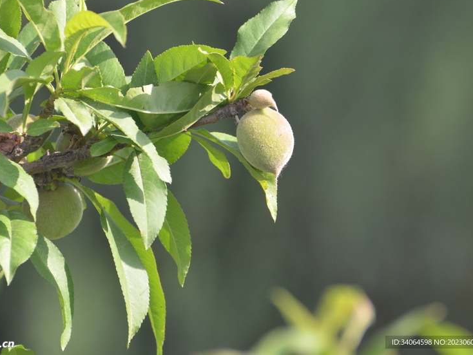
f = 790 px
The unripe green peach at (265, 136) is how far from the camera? 35.0 centimeters
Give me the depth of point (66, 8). 35.6 centimeters
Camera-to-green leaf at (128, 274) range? 35.2 centimeters
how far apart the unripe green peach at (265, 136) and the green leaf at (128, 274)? 8.7 centimeters
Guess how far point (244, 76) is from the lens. 34.8 centimeters
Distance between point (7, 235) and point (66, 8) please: 10.5 centimeters
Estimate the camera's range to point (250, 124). 35.3 centimeters
